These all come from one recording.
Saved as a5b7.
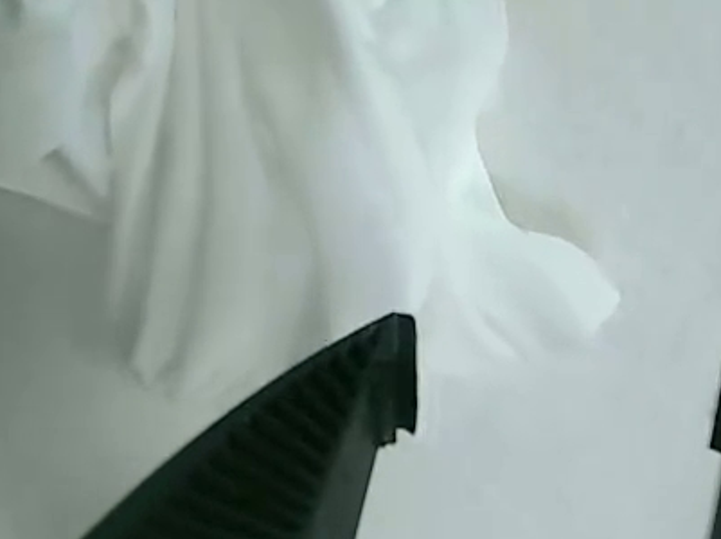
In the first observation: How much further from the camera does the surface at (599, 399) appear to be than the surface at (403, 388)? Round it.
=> Around 10 centimeters.
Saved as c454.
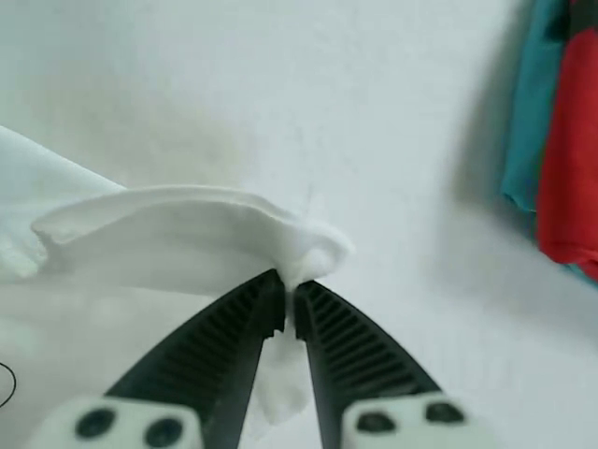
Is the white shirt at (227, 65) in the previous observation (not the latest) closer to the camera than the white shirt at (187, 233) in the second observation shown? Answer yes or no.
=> No.
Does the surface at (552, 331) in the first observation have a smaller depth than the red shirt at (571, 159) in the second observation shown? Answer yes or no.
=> No.
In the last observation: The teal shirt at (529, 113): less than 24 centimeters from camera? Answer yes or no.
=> Yes.
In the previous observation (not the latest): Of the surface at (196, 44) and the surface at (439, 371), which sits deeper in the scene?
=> The surface at (439, 371).
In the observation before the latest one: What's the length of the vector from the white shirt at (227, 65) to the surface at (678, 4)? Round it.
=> Around 12 centimeters.
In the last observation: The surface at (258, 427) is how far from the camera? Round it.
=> Around 18 centimeters.
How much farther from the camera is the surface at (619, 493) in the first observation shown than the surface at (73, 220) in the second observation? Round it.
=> 8 centimeters.
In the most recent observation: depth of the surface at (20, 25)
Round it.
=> Around 18 centimeters.
